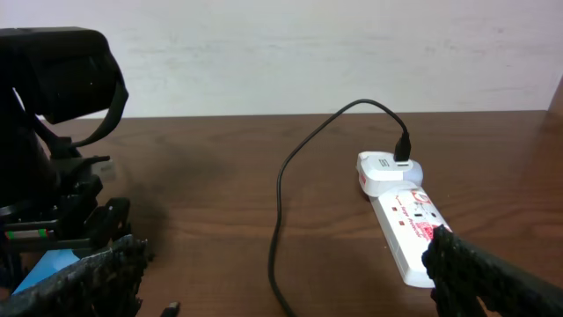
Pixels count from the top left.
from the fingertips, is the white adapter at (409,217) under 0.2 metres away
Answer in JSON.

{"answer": false}

